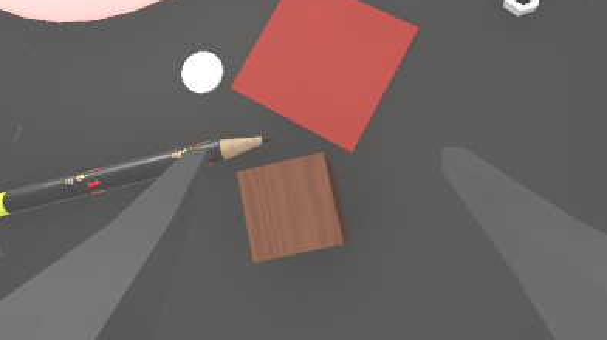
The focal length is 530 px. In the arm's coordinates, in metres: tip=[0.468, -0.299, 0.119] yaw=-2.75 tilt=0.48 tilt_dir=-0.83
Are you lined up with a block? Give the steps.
Block: at (291, 207)
Going straight down, the gripper lands at: (347, 180)
Offset right in the image: about -0.019 m
Offset up in the image: about -0.012 m
Image right, in the arm's axes = (cos(yaw), sin(yaw)) = (cos(-2.75), sin(-2.75)) = (-0.924, -0.382)
Image up, in the arm's axes = (-sin(yaw), cos(yaw)) = (0.382, -0.924)
Move = offset right * image right + offset up * image up = -0.019 * (-0.924, -0.382) + (-0.012) * (0.382, -0.924) = (0.013, 0.018) m
New position = tip + move = (0.468, -0.299) + (0.013, 0.018) = (0.481, -0.281) m
Length of the move = sqrt(0.013^2 + 0.018^2) = 0.022 m
Lined up (within 0.02 m)? 0.022 >= 0.02, so no
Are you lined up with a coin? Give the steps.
Coin: at (202, 71)
Going straight down, the gripper lands at: (347, 180)
Offset right in the image: about -0.067 m
Offset up in the image: about 0.052 m
Image right, in the arm's axes = (cos(yaw), sin(yaw)) = (cos(-2.75), sin(-2.75)) = (-0.924, -0.382)
Image up, in the arm's axes = (-sin(yaw), cos(yaw)) = (0.382, -0.924)
Move = offset right * image right + offset up * image up = -0.067 * (-0.924, -0.382) + 0.052 * (0.382, -0.924) = (0.082, -0.022) m
New position = tip + move = (0.468, -0.299) + (0.082, -0.022) = (0.550, -0.321) m
Length of the move = sqrt(0.082^2 + (-0.022)^2) = 0.085 m
Lined up (within 0.02 m)? 0.085 >= 0.02, so no
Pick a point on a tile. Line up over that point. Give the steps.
Tile: at (324, 61)
Going straight down, the gripper lands at: (347, 180)
Offset right in the image: about -0.009 m
Offset up in the image: about 0.055 m
Image right, in the arm's axes = (cos(yaw), sin(yaw)) = (cos(-2.75), sin(-2.75)) = (-0.924, -0.382)
Image up, in the arm's axes = (-sin(yaw), cos(yaw)) = (0.382, -0.924)
Move = offset right * image right + offset up * image up = -0.009 * (-0.924, -0.382) + 0.055 * (0.382, -0.924) = (0.029, -0.047) m
New position = tip + move = (0.468, -0.299) + (0.029, -0.047) = (0.497, -0.346) m
Length of the move = sqrt(0.029^2 + (-0.047)^2) = 0.055 m
Lined up to begin with (within 0.02 m)? 0.055 >= 0.02, so no
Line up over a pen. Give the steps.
Pen: at (106, 178)
Going straight down, the gripper lands at: (347, 180)
Offset right in the image: about -0.108 m
Offset up in the image: about 0.001 m
Image right, in the arm's axes = (cos(yaw), sin(yaw)) = (cos(-2.75), sin(-2.75)) = (-0.924, -0.382)
Image up, in the arm's axes = (-sin(yaw), cos(yaw)) = (0.382, -0.924)
Move = offset right * image right + offset up * image up = -0.108 * (-0.924, -0.382) + 0.001 * (0.382, -0.924) = (0.100, 0.040) m
New position = tip + move = (0.468, -0.299) + (0.100, 0.040) = (0.568, -0.259) m
Length of the move = sqrt(0.100^2 + 0.040^2) = 0.108 m
Lined up to begin with (within 0.02 m)? 0.108 >= 0.02, so no
